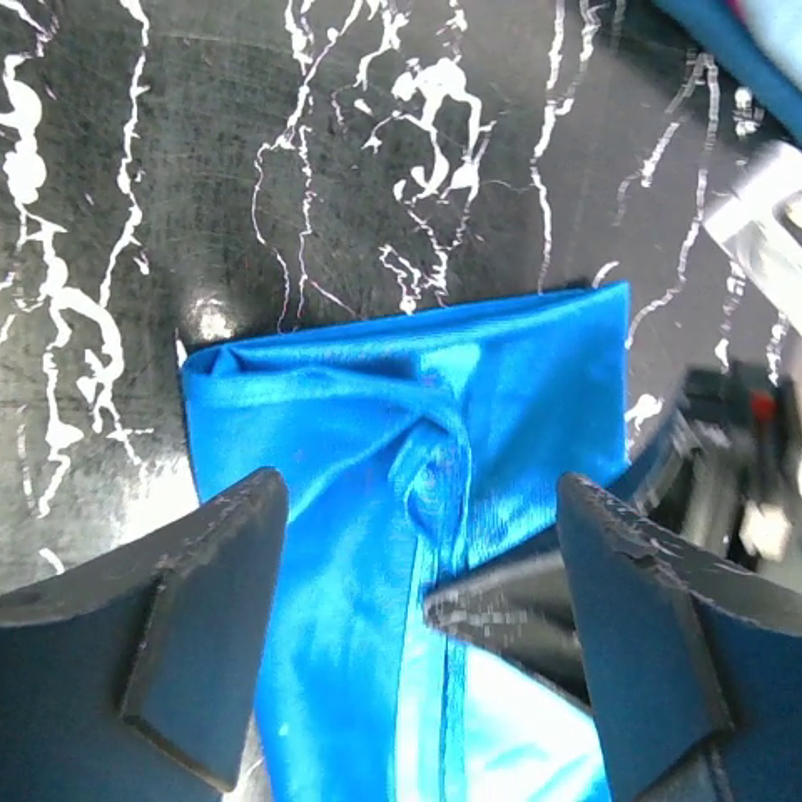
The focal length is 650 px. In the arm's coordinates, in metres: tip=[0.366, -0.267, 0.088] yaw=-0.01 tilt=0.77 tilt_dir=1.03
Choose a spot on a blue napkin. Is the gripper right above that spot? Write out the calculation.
Blue napkin: pixel (421, 435)
Spot straight below the gripper: (335, 425)
Gap right in the image ≈ 0.030 m
Gap up in the image ≈ -0.007 m
Image right, in the arm's axes = (cos(yaw), sin(yaw)) = (cos(-0.01), sin(-0.01)) = (1.000, -0.010)
Image up, in the arm's axes = (-sin(yaw), cos(yaw)) = (0.010, 1.000)
Move = gap right × image right + gap up × image up = 0.030 × (1.000, -0.010) + (-0.007) × (0.010, 1.000) = (0.030, -0.007) m
Target = tip + move = (0.366, -0.267) + (0.030, -0.007) = (0.396, -0.274) m
Distance to move = √(0.030² + (-0.007)²) = 0.031 m
Lined up (within 0.02 m)? 0.031 ≥ 0.02, so no
